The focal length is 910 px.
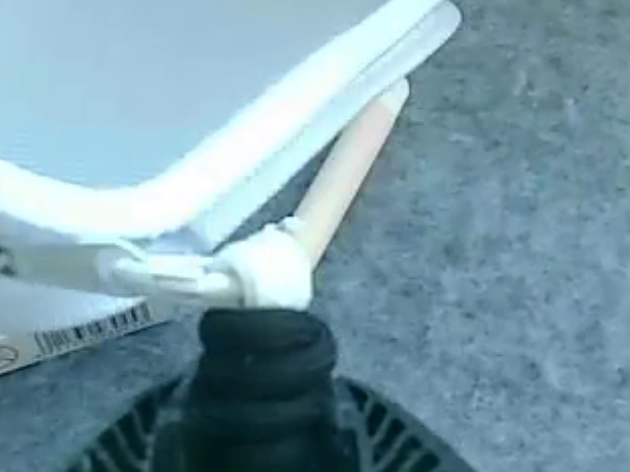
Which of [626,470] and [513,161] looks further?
[513,161]

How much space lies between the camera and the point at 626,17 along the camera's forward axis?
0.301m

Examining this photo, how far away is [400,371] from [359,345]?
0.012 meters

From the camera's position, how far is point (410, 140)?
0.881 ft

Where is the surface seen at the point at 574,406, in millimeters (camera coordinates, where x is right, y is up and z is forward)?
(63, -41, 221)

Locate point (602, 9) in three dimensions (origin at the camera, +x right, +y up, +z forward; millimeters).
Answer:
(95, 75, 302)

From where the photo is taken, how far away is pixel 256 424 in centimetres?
11.0

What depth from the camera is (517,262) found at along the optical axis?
24.4cm

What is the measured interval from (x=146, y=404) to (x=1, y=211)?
34 mm

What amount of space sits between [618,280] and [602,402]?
36 millimetres

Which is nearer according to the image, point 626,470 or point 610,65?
point 626,470

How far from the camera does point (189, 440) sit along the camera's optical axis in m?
0.113

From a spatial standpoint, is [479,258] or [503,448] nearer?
[503,448]

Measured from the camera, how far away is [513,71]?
0.286 m

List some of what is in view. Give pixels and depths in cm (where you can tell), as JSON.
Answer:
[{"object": "pouch", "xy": [53, 65]}, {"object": "small white labelled block", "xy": [41, 335]}, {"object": "pale stick", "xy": [349, 169], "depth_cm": 25.3}]

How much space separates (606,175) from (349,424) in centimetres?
17.4

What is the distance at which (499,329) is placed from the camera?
0.764 ft

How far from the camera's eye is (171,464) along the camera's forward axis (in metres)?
0.111
